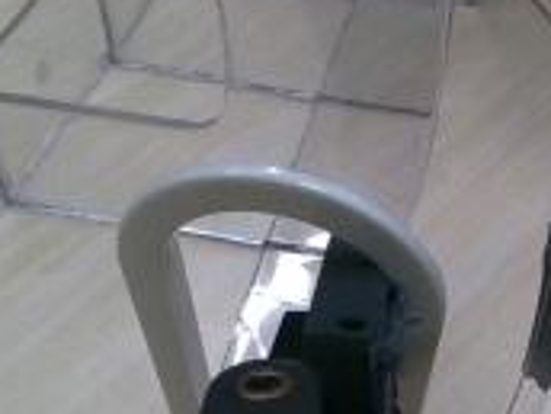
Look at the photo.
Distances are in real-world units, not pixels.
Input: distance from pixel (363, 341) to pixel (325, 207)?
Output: 2.0 centimetres
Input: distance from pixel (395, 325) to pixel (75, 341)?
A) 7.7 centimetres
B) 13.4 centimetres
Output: B)
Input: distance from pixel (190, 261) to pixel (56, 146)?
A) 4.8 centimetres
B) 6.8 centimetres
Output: B)
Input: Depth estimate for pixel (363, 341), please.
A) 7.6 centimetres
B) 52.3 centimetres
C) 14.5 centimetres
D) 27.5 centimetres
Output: A)
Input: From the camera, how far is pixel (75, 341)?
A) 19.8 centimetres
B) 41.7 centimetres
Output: A)
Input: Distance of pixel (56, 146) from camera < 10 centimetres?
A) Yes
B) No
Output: B)
